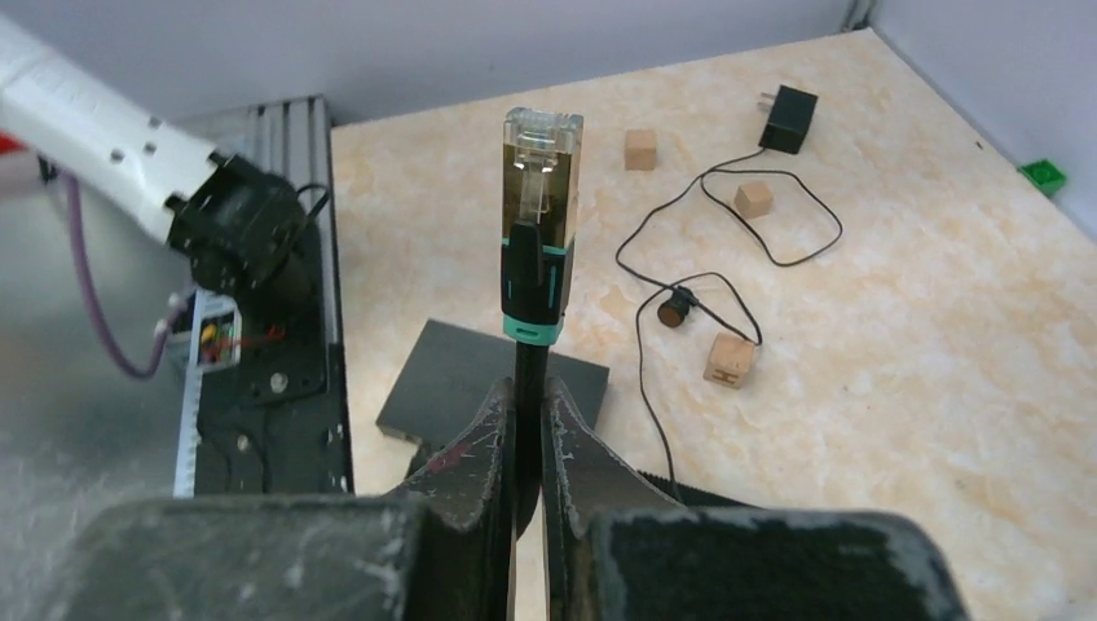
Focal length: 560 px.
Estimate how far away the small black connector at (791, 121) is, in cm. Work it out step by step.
Real span ≈ 4.3 cm
Edges: (769, 114), (809, 128)
Span in pixels = √((809 - 769)² + (128 - 114)²) = 42 px
Distance = focal length · real span / span in pixels = 560 · 4.3 / 42 = 57.3 cm
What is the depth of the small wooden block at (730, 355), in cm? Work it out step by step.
Real span ≈ 3.9 cm
Edges: (722, 383), (737, 336)
Span in pixels = √((737 - 722)² + (383 - 336)²) = 49 px
Distance = focal length · real span / span in pixels = 560 · 3.9 / 49 = 44.6 cm
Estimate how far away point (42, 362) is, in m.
0.484
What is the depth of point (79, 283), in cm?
52.7
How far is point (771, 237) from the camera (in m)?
0.542
